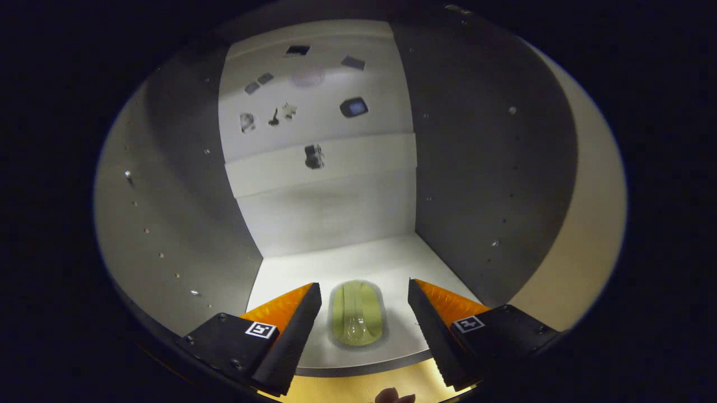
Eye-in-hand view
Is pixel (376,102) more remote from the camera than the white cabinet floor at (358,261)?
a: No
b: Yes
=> a
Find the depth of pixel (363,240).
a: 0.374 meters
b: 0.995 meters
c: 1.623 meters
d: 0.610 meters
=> a
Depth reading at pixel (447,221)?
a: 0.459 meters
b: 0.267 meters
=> b
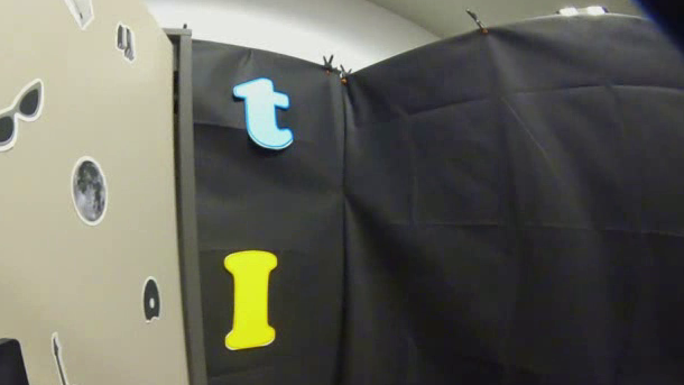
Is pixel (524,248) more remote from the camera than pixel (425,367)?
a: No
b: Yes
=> a
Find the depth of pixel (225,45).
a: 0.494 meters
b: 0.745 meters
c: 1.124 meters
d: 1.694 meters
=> c
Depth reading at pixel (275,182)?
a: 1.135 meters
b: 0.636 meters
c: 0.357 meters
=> a
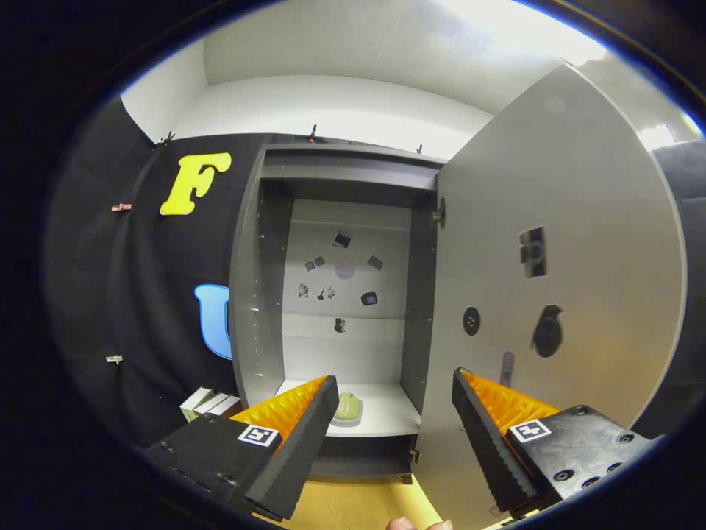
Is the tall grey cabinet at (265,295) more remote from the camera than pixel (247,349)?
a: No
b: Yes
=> b
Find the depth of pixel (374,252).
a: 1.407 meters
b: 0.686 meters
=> b
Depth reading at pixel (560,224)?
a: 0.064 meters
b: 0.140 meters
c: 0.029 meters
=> b
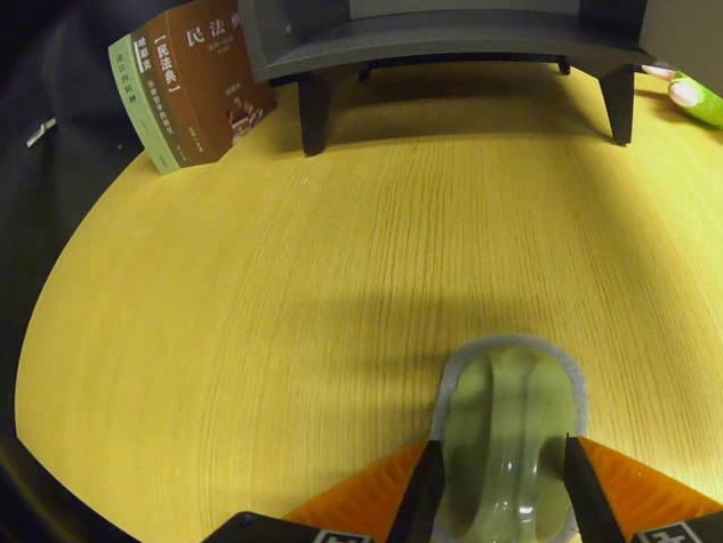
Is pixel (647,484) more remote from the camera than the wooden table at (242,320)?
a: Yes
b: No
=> b
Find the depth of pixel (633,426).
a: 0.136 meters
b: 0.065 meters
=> a
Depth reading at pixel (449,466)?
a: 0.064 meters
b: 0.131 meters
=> b
